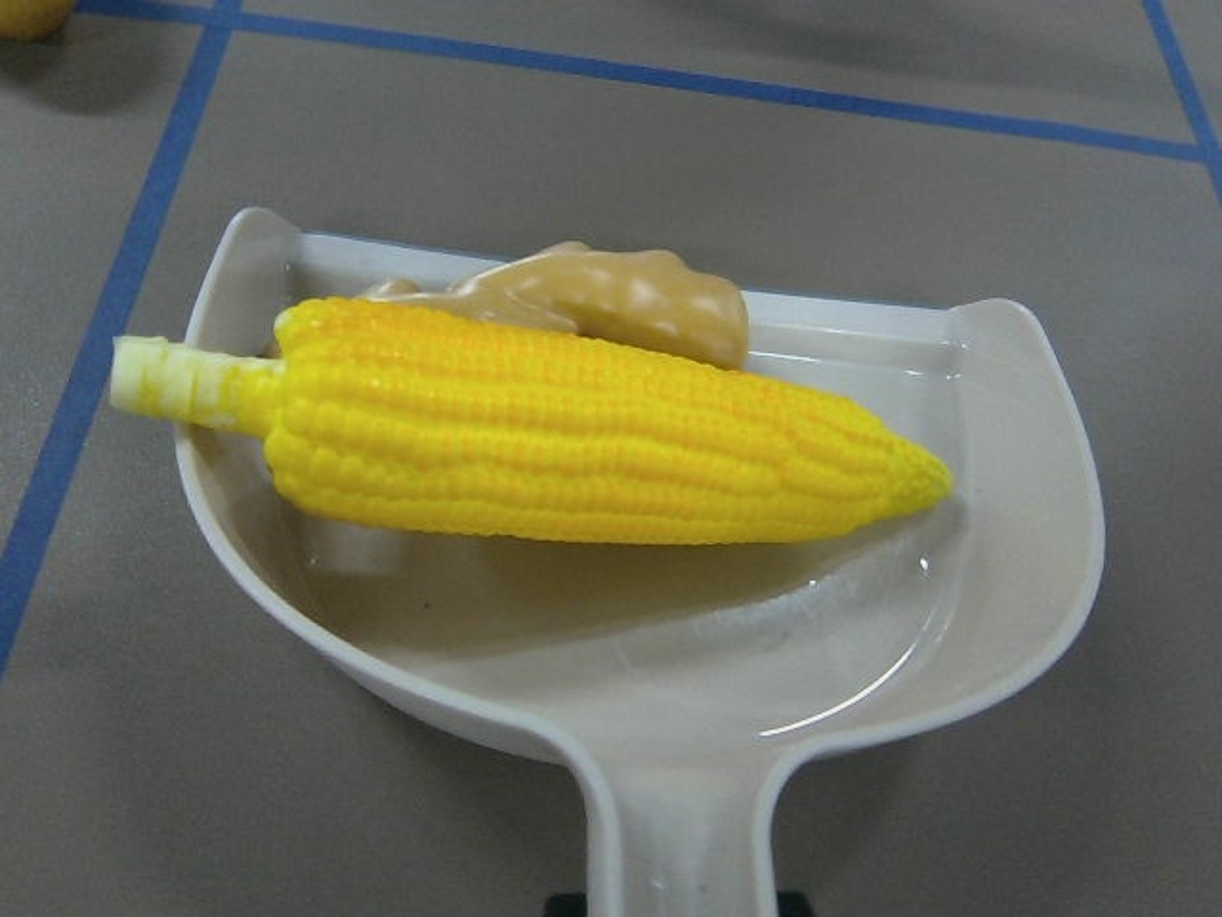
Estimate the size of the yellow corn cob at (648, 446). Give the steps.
True size ≈ 20.8 cm
Edges: (114, 382), (950, 483)
Apparent size = √((950 − 114)² + (483 − 382)²) = 842 px
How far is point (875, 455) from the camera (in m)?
0.230
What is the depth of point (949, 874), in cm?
22.1
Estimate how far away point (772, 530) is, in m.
0.220
